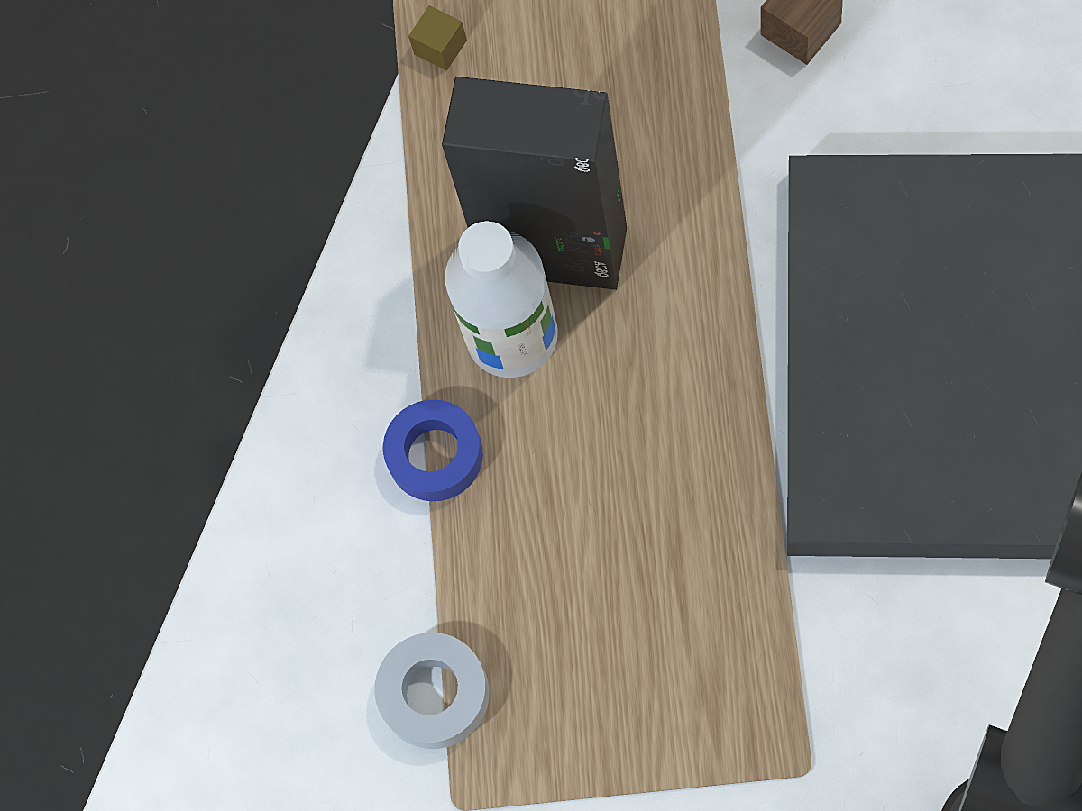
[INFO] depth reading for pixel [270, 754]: 1.30 m
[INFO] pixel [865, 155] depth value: 1.36 m
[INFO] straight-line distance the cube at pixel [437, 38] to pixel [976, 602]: 0.48 m
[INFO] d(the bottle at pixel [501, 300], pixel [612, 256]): 0.10 m
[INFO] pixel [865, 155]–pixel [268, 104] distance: 1.02 m
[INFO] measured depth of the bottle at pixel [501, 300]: 1.26 m
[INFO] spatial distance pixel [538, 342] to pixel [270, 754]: 0.28 m
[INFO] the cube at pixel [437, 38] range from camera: 1.41 m
